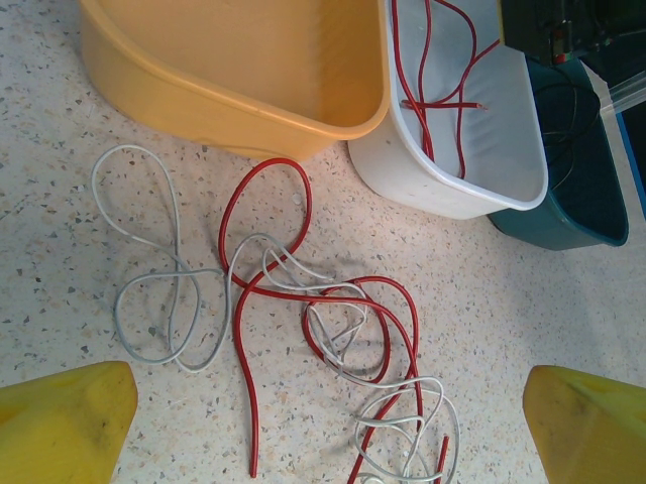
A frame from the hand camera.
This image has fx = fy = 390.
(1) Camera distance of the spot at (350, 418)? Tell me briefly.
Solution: 0.229 metres.
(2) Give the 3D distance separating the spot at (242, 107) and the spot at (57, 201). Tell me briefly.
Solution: Looks like 0.095 metres.
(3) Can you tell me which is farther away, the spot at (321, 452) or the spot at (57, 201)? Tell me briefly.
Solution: The spot at (321, 452) is more distant.
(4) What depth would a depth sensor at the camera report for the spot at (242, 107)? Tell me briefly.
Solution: Looks like 0.169 metres.
